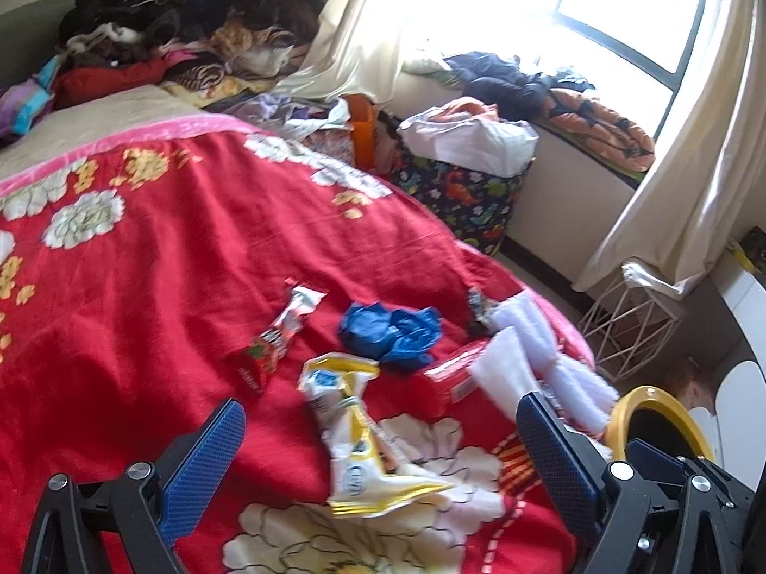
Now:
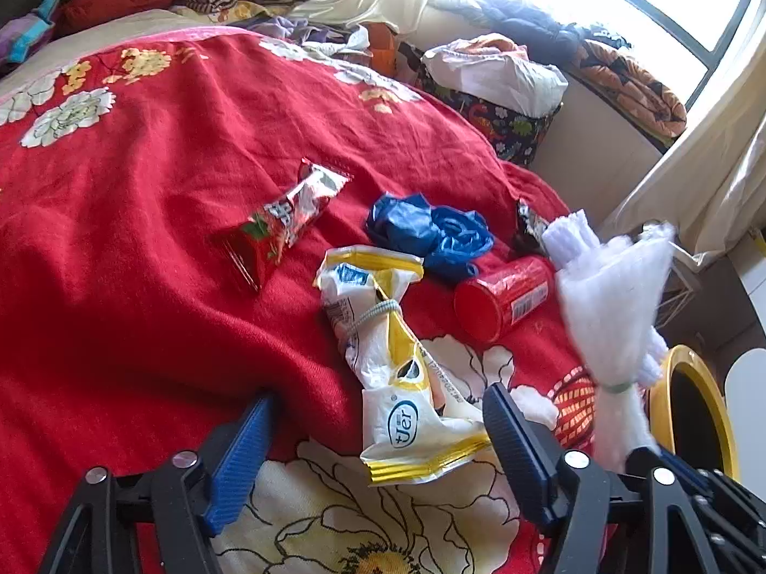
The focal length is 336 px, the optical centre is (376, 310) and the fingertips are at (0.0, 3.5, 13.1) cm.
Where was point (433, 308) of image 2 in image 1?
[392, 394]
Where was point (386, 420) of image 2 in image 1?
[343, 478]
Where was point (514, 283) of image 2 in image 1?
[455, 370]
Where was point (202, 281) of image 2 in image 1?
[220, 386]
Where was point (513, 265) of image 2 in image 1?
[462, 350]
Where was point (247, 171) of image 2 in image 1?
[245, 294]
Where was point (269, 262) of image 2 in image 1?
[267, 372]
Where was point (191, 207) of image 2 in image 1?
[205, 328]
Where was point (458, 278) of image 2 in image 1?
[414, 368]
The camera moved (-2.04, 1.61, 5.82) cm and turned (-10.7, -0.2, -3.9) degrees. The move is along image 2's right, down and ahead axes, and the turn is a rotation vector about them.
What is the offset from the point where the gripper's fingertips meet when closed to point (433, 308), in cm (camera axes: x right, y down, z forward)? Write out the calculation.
Match in image 1: (392, 394)
Lens distortion: small
Corrected for the turn = (392, 394) rotated by (10.7, 0.2, 3.9) degrees = (389, 331)
Parallax in x = 389 - 433 = -44 px
Pixels from centre = 389 - 376 = 13 px
Depth = (focal length * move right - pixels from centre * move ahead) / parallax = (336 * (-2.04) - 13 * 5.82) / (-44) = (-685.44 - 75.66) / (-44) = -761.1 / (-44) = 17.3 cm
Right of the camera = (x - centre x) * depth / focal length = (433 - 376) * 17.3 / 336 = 2.9 cm
Down from the camera = (y - centre y) * depth / focal length = (308 - 310) * 17.3 / 336 = -0.1 cm
Offset = (right, down, depth) - fingertips = (2.9, -0.1, 17.3) - (0.0, 3.5, 13.1) = (2.9, -3.6, 4.2) cm
Between the fingers? no
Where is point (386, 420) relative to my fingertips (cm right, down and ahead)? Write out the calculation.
Match in image 1: (343, 478)
Lens distortion: too large to triangulate
Depth by eye ~ 9.0 cm
Right of the camera ~ 0.3 cm
Down from the camera ~ 3.1 cm
Offset = (right, down, depth) - fingertips = (0.3, 3.1, 9.0) - (0.0, 3.5, 13.1) = (0.3, -0.4, -4.1) cm
Between the fingers? maybe
